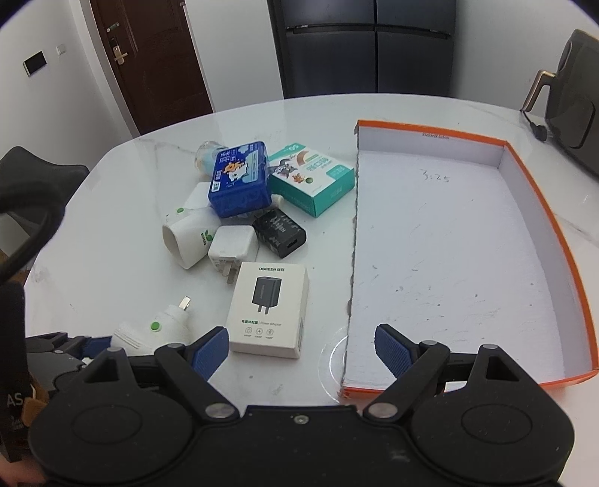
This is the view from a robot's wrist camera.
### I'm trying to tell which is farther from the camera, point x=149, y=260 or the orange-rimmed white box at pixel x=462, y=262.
Point x=149, y=260.

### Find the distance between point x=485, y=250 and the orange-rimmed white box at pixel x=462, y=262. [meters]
0.04 meters.

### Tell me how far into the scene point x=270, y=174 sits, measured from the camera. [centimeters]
31 centimeters.

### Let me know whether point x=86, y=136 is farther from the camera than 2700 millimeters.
No.

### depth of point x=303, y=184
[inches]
11 inches.

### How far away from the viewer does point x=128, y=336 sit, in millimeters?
180 millimeters.

